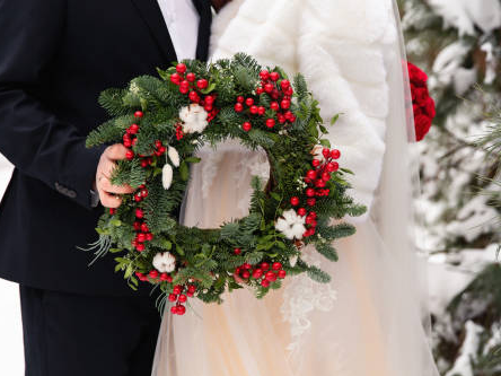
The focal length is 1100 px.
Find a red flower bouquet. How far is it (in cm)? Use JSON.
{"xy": [420, 102], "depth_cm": 194.0}
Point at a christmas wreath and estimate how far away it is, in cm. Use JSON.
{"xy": [166, 176], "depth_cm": 157.1}
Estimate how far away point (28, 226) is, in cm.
173.7
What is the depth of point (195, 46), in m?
1.826
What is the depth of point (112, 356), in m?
1.791
